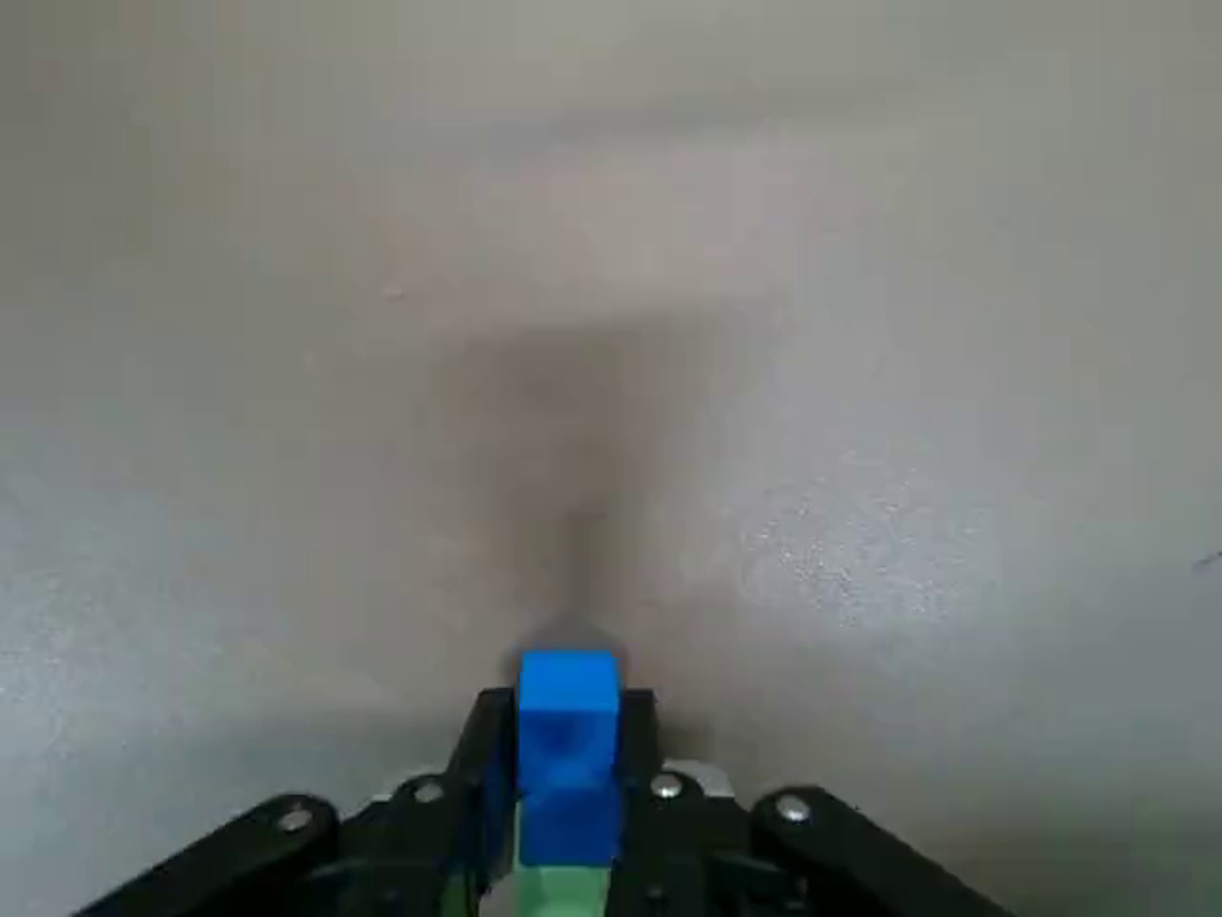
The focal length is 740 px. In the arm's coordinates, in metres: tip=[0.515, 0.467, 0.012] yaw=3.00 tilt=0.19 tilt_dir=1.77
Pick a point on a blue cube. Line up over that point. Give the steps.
Blue cube: at (568, 742)
Spot straight below the gripper: (573, 720)
Error right in the picture ≈ -0.002 m
Error up in the picture ≈ 0.011 m (as if seen from straight overhead; perspective puts the point's pixel below the landing spot)
Picture right, in the arm's axes = (cos(yaw), sin(yaw)) = (cos(3.00), sin(3.00)) = (-0.990, 0.141)
Picture up, in the arm's axes = (-sin(yaw), cos(yaw)) = (-0.141, -0.990)
Move = error right × picture right + error up × picture up = -0.002 × (-0.990, 0.141) + 0.011 × (-0.141, -0.990) = (0.000, -0.011) m
Target = tip + move = (0.515, 0.467) + (0.000, -0.011) = (0.515, 0.456) m
Length of the move = √(0.000² + (-0.011)²) = 0.011 m
Lined up before moving (within 0.02 m)? 0.011 < 0.02, so yes
